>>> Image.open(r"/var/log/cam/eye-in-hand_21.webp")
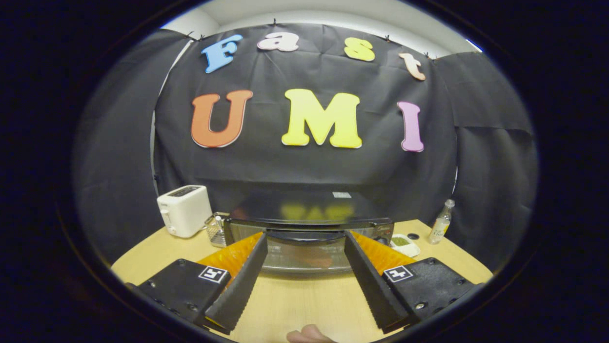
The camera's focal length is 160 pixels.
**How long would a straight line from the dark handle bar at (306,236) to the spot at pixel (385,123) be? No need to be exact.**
about 71 centimeters

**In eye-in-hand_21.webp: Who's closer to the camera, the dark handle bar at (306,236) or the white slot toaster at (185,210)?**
the dark handle bar

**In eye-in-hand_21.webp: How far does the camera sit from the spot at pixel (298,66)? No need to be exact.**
about 61 centimeters

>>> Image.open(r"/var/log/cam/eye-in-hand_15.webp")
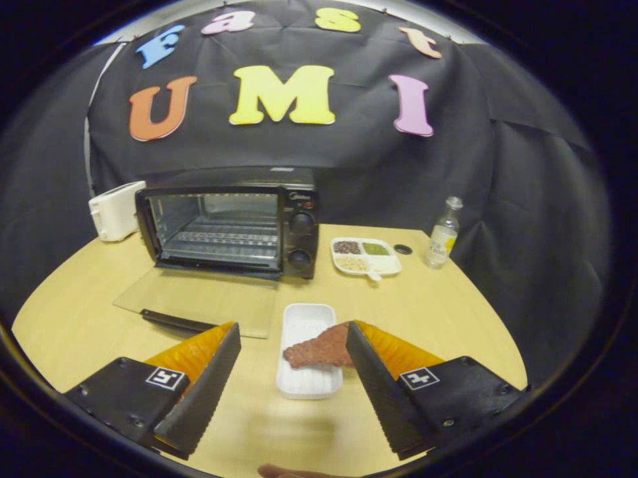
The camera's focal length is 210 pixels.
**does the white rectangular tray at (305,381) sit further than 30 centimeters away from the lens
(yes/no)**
no

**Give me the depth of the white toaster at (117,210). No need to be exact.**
about 40 centimeters

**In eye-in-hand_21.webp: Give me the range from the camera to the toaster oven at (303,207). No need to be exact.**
about 33 centimeters

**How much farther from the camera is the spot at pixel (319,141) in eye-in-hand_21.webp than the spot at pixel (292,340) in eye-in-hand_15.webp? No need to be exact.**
39 centimeters

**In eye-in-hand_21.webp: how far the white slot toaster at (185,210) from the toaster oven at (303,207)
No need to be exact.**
about 39 centimeters

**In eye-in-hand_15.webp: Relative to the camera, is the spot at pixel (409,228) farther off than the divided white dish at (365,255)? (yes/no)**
yes

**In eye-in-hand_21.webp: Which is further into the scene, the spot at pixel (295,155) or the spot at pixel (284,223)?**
the spot at pixel (295,155)

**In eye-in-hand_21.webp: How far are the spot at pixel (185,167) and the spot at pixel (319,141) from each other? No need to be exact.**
about 64 centimeters

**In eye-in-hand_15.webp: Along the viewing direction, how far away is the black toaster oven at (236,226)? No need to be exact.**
about 51 centimeters

